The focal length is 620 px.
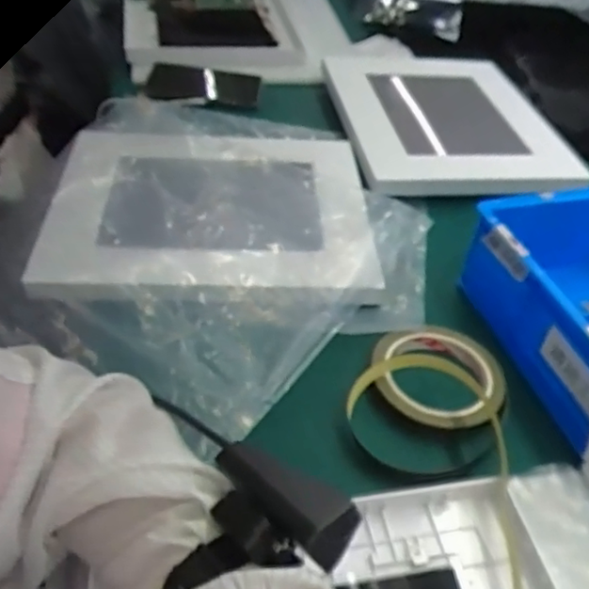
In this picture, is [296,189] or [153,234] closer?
[153,234]

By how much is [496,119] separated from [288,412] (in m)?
0.764

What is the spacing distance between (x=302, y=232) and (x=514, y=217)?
0.623 ft

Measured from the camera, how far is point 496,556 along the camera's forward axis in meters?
0.372

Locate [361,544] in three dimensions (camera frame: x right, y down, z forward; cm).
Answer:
(4.0, 14.9, 37.3)

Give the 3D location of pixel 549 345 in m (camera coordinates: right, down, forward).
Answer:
(0.189, 0.038, 0.461)

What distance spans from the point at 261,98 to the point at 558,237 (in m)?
0.548

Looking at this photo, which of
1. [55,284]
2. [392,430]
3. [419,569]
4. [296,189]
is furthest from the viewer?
[296,189]

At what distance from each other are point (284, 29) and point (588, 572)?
1110 mm

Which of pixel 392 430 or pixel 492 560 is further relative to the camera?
pixel 392 430

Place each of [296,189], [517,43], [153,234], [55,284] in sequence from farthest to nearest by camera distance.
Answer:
[517,43]
[296,189]
[153,234]
[55,284]

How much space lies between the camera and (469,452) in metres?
0.433

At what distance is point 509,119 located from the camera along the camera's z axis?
3.406ft

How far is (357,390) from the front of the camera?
1.468 ft

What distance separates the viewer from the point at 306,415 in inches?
17.28

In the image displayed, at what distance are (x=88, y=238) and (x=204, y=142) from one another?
8.74 inches

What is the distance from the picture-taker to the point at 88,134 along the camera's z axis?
0.741m

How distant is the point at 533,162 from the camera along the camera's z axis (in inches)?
27.07

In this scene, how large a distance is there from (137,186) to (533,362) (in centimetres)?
42.2

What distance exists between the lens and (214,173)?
2.235 feet

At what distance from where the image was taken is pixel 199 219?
0.613m

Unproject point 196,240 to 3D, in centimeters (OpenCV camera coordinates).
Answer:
(-9.2, -5.0, 58.2)
